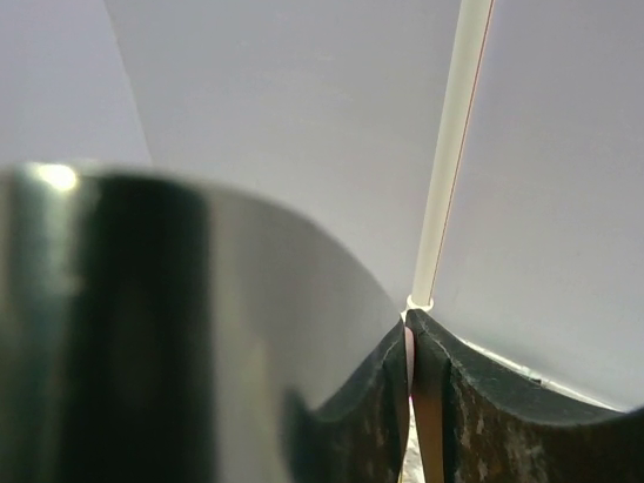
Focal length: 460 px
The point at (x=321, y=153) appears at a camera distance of 56.0 cm.
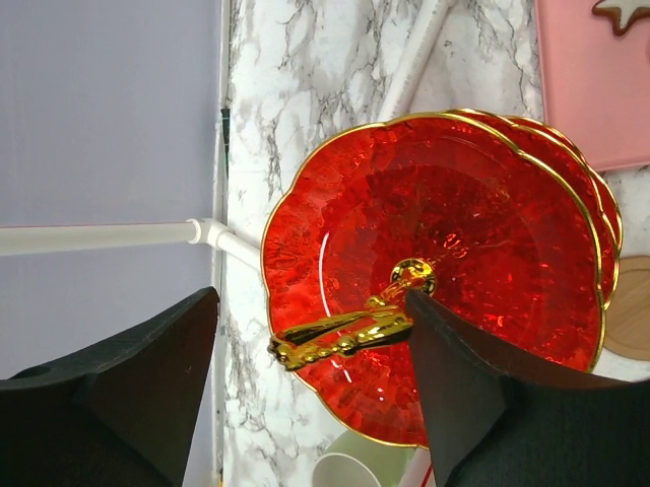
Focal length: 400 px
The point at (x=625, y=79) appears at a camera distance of 32.9 cm.
